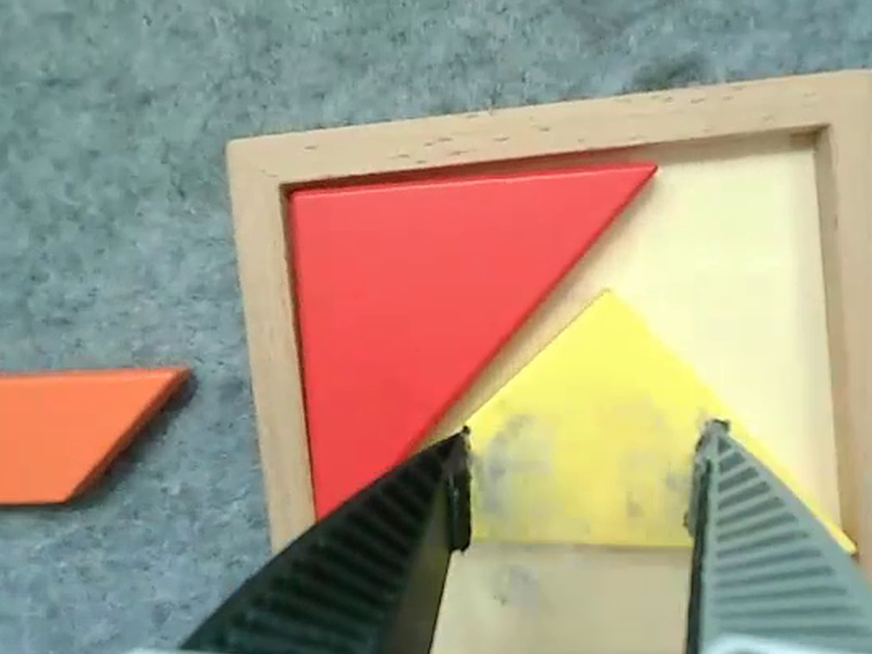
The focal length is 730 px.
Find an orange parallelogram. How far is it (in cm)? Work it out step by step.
Position in the image: (65, 430)
Opposite edges: (88, 370), (94, 483)
Size in the image = √((94 − 88)² + (483 − 370)²) = 113 px
Physical size ≈ 2.3 cm
Distance from the camera = focal length × physical size / size in the image = 730 × 2.3 / 113 = 14.9 cm
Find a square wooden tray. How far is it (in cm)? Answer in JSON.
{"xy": [261, 371], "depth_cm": 14.3}
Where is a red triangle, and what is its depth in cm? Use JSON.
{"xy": [417, 279], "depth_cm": 14.0}
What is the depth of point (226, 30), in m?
0.149
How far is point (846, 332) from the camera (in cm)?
14.1
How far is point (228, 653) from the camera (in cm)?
7.9
